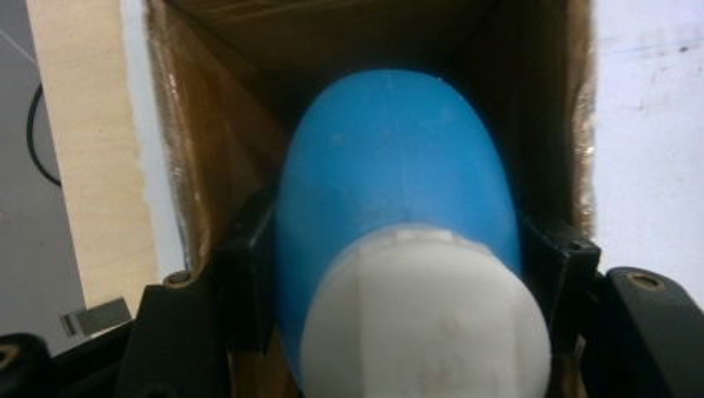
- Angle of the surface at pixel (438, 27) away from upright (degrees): 3°
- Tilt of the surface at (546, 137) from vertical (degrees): 6°
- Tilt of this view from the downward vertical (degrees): 10°
